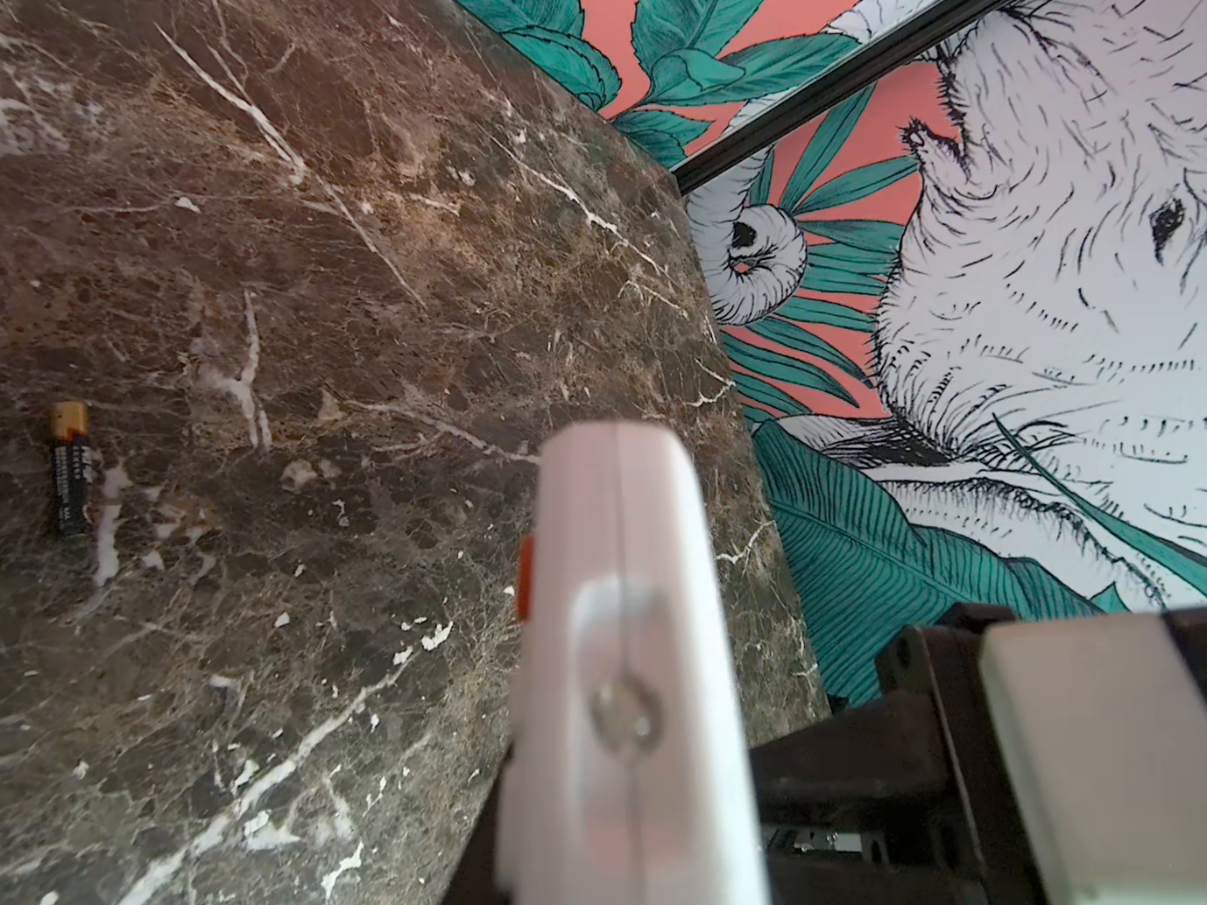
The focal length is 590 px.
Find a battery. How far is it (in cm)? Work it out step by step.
Position in the image: (70, 446)
Opposite edges: (67, 401), (75, 534)
Size in the image = sqrt((75 - 67)^2 + (534 - 401)^2) = 133 px
Physical size ≈ 4.2 cm
Depth = focal length * physical size / size in the image = 590 * 4.2 / 133 = 18.6 cm
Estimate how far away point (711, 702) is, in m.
0.061
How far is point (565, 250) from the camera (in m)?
0.527
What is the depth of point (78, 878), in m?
0.177
